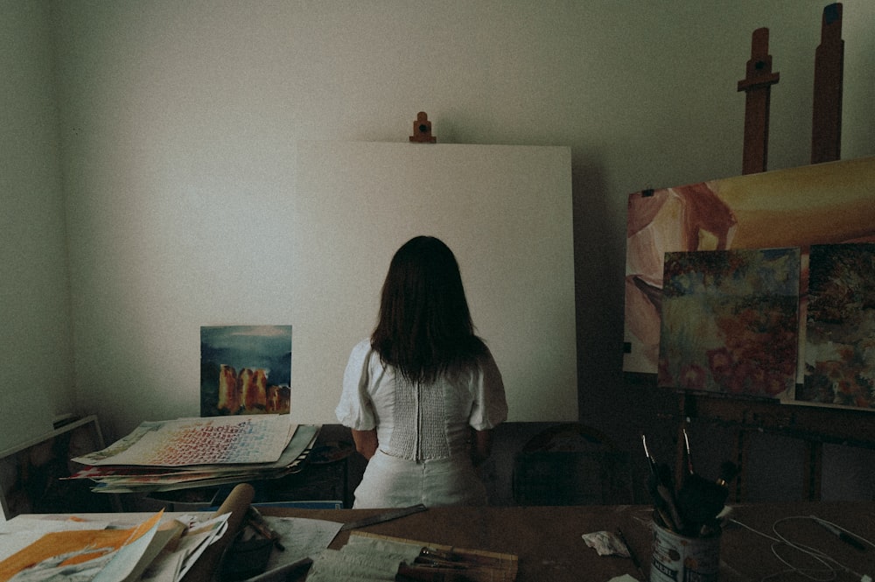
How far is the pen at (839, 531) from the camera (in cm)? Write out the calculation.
Opposite edges: (809, 517), (868, 548)
Real span across the view ≈ 13.4 cm
Apparent span = √((868 - 809)² + (548 - 517)²) = 67 px
Focal length ≈ 460 px
Distance from the camera = focal length · real span / apparent span = 460 · 13.4 / 67 = 92.0 cm
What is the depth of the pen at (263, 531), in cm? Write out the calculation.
Opposite edges: (247, 510), (284, 551)
Real span across the view ≈ 11.1 cm
Apparent span = √((284 - 247)² + (551 - 510)²) = 55 px
Distance from the camera = focal length · real span / apparent span = 460 · 11.1 / 55 = 92.8 cm
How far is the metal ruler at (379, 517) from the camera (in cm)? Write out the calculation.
Opposite edges: (341, 528), (427, 507)
Real span across the view ≈ 19.0 cm
Apparent span = √((427 - 341)² + (528 - 507)²) = 89 px
Distance from the camera = focal length · real span / apparent span = 460 · 19.0 / 89 = 98.2 cm
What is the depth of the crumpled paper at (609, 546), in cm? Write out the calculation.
Opposite edges: (583, 542), (627, 546)
Real span across the view ≈ 8.3 cm
Apparent span = √((627 - 583)² + (546 - 542)²) = 44 px
Distance from the camera = focal length · real span / apparent span = 460 · 8.3 / 44 = 86.8 cm
